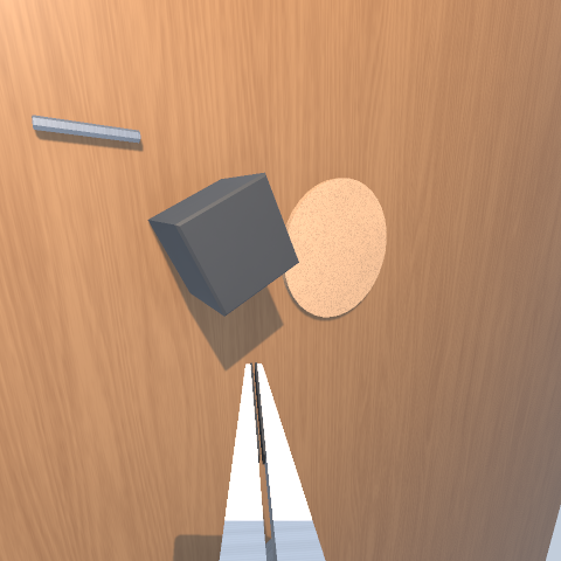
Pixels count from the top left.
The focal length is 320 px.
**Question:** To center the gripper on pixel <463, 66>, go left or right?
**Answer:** right

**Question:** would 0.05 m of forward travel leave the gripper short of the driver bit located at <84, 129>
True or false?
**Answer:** true

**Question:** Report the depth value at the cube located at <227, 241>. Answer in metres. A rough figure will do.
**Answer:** 0.14 m

